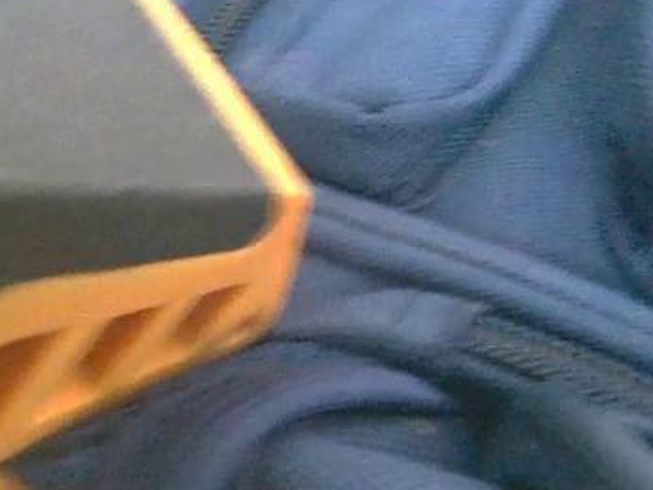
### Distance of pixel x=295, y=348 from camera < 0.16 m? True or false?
true

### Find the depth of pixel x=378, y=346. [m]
The depth is 0.079 m.

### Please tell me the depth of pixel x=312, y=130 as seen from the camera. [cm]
About 10.9 cm from the camera.

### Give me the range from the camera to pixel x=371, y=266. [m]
It's 0.088 m away.

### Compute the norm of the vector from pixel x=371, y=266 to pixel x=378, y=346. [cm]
Just about 1.2 cm.

